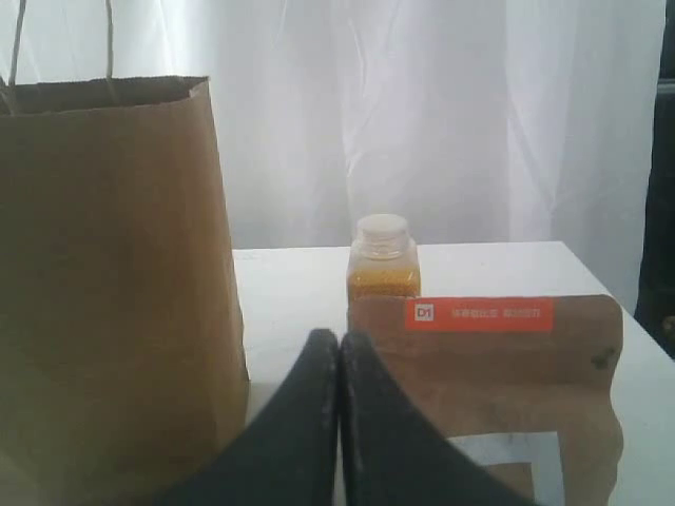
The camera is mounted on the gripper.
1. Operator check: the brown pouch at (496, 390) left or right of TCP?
Right.
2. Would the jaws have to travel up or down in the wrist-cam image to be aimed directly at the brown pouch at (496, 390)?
Down.
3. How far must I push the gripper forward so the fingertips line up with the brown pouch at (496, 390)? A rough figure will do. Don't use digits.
Nine centimetres.
